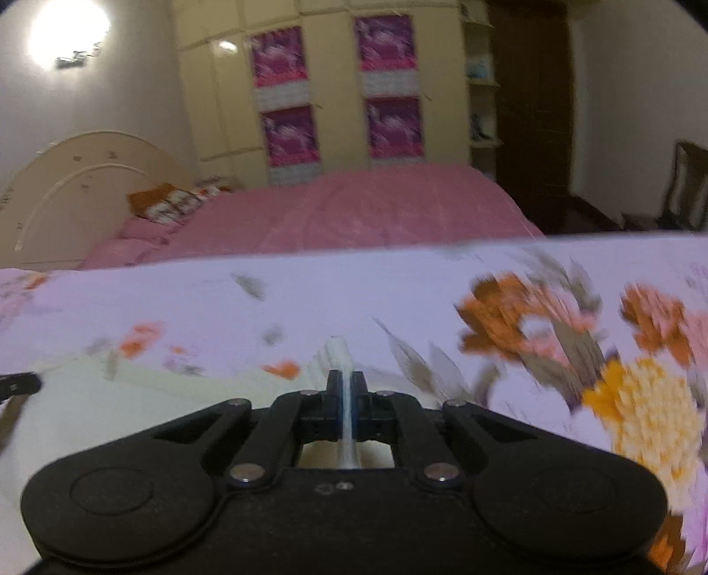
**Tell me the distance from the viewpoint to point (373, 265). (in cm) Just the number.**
36

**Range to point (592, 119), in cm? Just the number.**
206

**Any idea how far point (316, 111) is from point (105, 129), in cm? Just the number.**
144

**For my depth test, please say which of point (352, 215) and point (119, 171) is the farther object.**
point (119, 171)

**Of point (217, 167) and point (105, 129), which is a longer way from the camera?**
point (217, 167)

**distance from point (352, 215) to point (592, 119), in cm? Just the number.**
273

